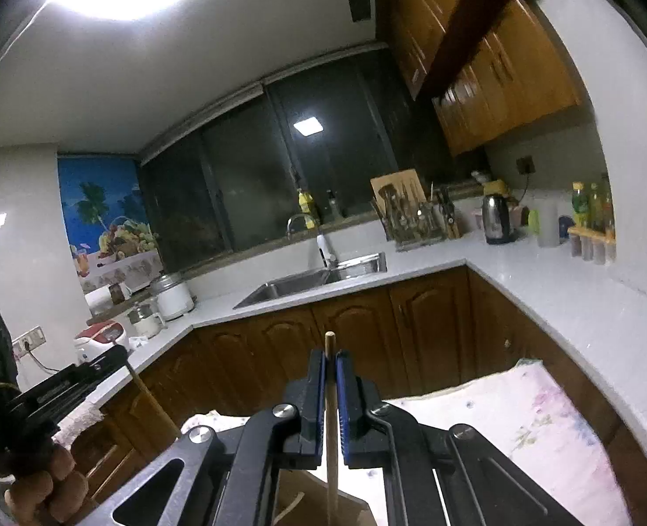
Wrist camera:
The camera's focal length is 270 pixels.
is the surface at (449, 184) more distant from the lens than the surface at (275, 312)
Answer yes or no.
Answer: yes
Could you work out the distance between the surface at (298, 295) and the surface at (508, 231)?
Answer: about 1.02 m
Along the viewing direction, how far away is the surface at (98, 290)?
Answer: about 1.32 m
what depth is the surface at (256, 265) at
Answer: about 1.84 m
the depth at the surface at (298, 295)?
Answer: about 1.26 m
